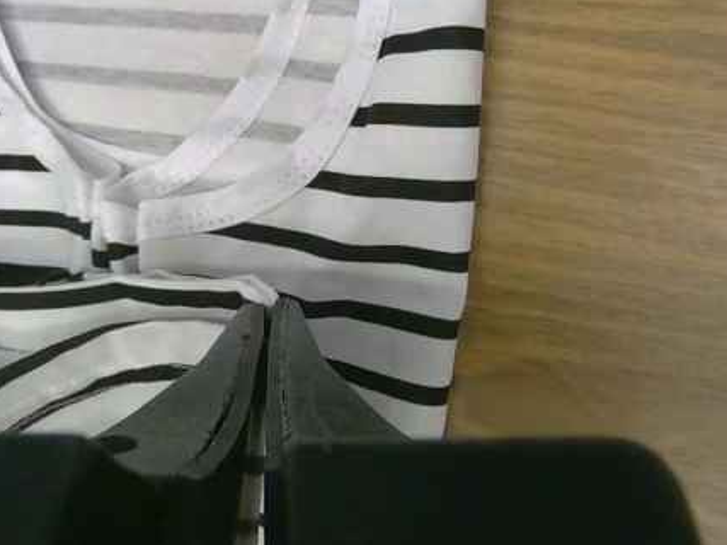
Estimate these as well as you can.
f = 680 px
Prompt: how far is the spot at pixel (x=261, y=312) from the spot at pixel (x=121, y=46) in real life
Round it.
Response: roughly 4 in

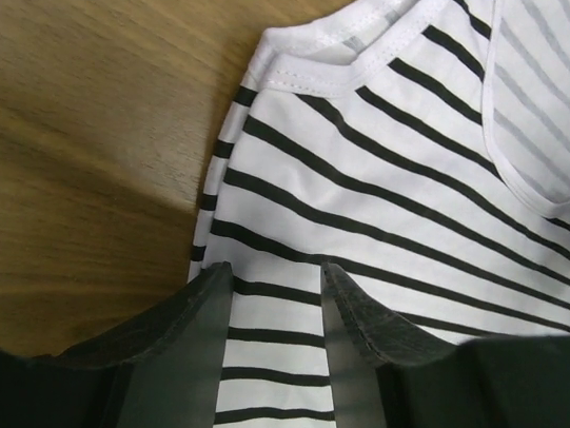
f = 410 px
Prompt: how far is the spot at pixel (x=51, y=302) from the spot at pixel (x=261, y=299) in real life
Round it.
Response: roughly 3 in

